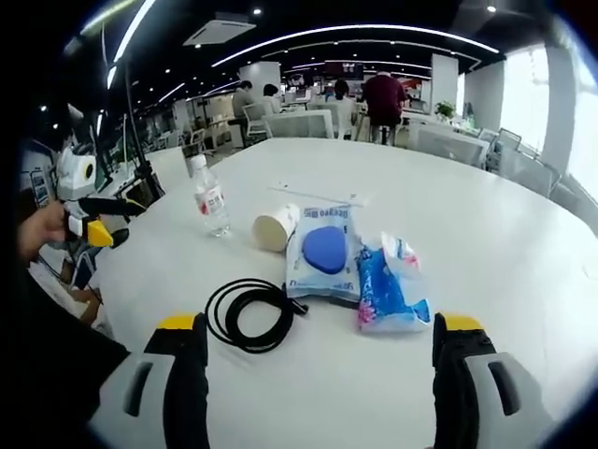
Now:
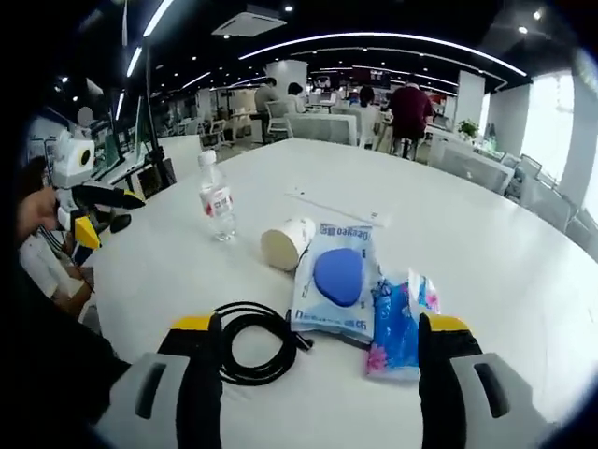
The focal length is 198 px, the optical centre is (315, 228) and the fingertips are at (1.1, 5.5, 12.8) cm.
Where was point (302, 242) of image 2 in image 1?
[289, 225]
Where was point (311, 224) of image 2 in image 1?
[296, 209]
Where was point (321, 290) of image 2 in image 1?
[311, 262]
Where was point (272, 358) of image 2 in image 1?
[273, 326]
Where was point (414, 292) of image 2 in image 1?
[389, 251]
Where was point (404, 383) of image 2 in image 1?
[393, 334]
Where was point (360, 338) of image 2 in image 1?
[348, 297]
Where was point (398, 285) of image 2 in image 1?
[377, 250]
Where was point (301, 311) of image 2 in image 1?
[294, 280]
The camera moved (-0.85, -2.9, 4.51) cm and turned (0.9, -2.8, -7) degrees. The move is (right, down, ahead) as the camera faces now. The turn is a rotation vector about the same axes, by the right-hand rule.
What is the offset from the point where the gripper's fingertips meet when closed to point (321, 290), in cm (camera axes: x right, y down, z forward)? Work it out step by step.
In image 1: (311, 262)
Lens distortion: too large to triangulate
Estimated depth ~ 27.1 cm
Right of the camera ~ 0.9 cm
Down from the camera ~ 8.9 cm
Offset = (right, down, depth) - fingertips = (0.9, 8.9, 27.1) - (1.1, 5.5, 12.8) = (-0.2, 3.4, 14.3) cm
If I closed now, would that point be between the fingertips? no
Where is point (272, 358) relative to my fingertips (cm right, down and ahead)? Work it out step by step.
In image 1: (273, 326)
Lens distortion: too large to triangulate
Estimated depth ~ 19.5 cm
Right of the camera ~ -5.2 cm
Down from the camera ~ 15.6 cm
Offset = (right, down, depth) - fingertips = (-5.2, 15.6, 19.5) - (1.1, 5.5, 12.8) = (-6.3, 10.1, 6.7) cm
If I closed now, would that point be between the fingertips? no
